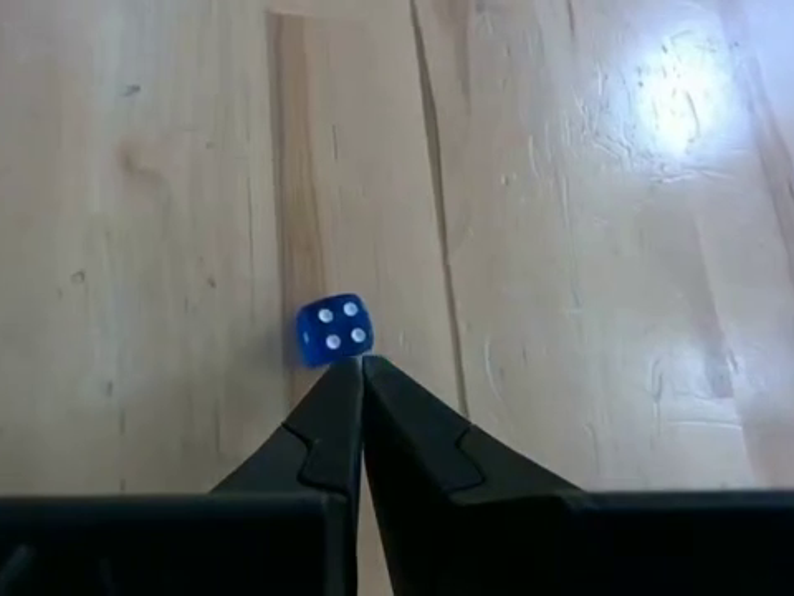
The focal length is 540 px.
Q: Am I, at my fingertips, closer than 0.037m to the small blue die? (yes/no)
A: yes
